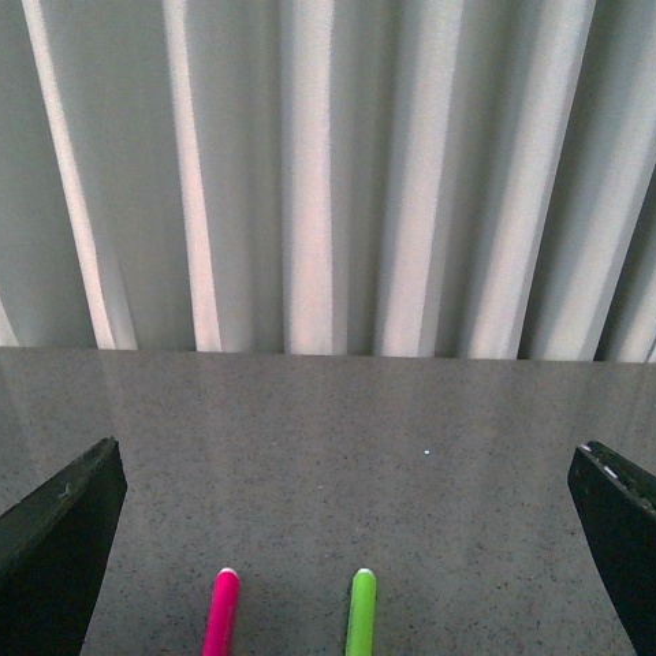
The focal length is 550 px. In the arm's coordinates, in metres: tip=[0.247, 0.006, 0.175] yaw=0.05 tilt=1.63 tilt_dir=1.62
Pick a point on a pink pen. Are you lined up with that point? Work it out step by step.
Pink pen: at (224, 604)
Spot straight below the gripper: below the image
Error right in the image ≈ -0.060 m
Error up in the image ≈ 0.160 m
Image right, in the arm's axes = (cos(yaw), sin(yaw)) = (cos(0.05), sin(0.05)) = (0.999, 0.050)
Image up, in the arm's axes = (-sin(yaw), cos(yaw)) = (-0.050, 0.999)
Move = error right · image right + error up · image up = -0.060 · (0.999, 0.050) + 0.160 · (-0.050, 0.999) = (-0.068, 0.157) m
Goal = tip + move = (0.247, 0.006) + (-0.068, 0.157) = (0.179, 0.163) m
Distance to move = √((-0.068)² + 0.157²) = 0.171 m
Lined up (within 0.02 m)? 0.171 ≥ 0.02, so no
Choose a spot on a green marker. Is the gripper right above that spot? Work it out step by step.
Green marker: at (361, 625)
Spot straight below the gripper: below the image
Error right in the image ≈ 0.029 m
Error up in the image ≈ 0.146 m
Image right, in the arm's axes = (cos(yaw), sin(yaw)) = (cos(0.05), sin(0.05)) = (0.999, 0.050)
Image up, in the arm's axes = (-sin(yaw), cos(yaw)) = (-0.050, 0.999)
Move = error right · image right + error up · image up = 0.029 · (0.999, 0.050) + 0.146 · (-0.050, 0.999) = (0.022, 0.147) m
Goal = tip + move = (0.247, 0.006) + (0.022, 0.147) = (0.269, 0.153) m
Distance to move = √(0.022² + 0.147²) = 0.149 m
Lined up (within 0.02 m)? 0.149 ≥ 0.02, so no
